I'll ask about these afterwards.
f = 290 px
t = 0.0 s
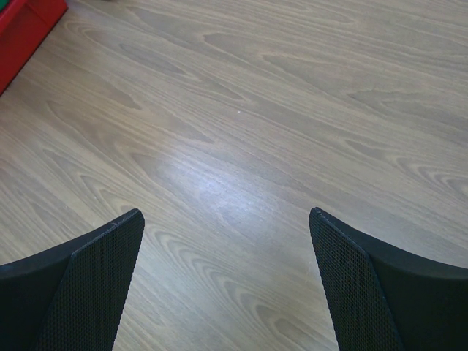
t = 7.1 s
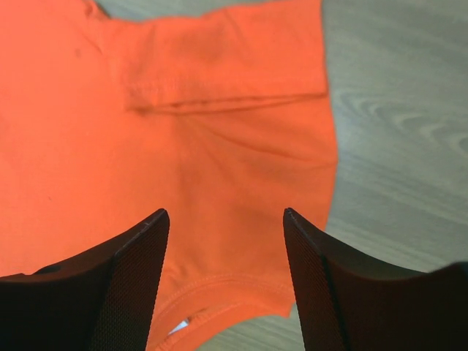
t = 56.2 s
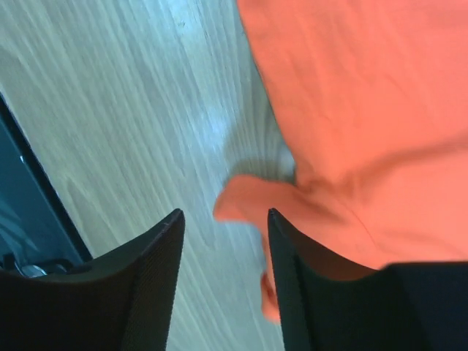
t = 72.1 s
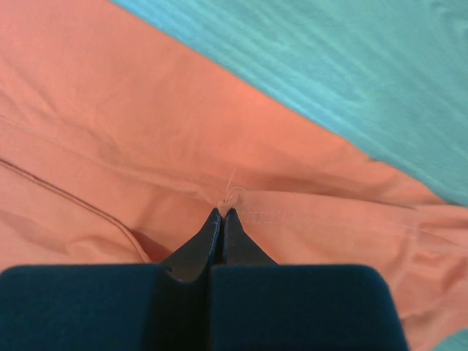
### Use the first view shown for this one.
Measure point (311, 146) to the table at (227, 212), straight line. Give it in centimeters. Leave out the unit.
13

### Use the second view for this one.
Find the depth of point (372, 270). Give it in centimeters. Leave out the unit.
7

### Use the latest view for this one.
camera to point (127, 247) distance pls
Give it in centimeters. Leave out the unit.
21

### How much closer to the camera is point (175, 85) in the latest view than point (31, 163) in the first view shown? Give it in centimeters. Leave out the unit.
26

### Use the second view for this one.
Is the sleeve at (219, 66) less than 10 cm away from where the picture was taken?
nope

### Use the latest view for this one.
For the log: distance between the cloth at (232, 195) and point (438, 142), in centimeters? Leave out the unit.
16

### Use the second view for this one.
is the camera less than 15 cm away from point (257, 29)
nope

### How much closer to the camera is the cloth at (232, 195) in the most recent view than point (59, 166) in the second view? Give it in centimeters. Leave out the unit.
4

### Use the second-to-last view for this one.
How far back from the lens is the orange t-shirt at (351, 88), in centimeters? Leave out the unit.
17

